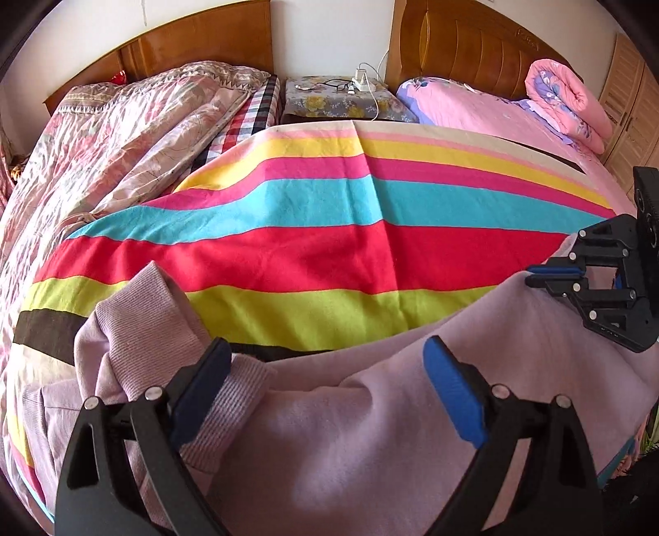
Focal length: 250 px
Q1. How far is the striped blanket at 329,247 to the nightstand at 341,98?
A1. About 0.970 metres.

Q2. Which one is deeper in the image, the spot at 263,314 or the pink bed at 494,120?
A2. The pink bed at 494,120.

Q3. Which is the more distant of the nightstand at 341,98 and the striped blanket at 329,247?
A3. The nightstand.

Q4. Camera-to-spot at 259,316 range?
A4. About 0.166 metres.

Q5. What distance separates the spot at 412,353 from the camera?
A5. About 0.139 metres.

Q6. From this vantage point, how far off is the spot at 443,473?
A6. About 0.098 metres.

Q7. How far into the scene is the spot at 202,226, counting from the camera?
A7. About 0.238 metres.

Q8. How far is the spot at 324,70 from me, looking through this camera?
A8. About 1.058 metres.

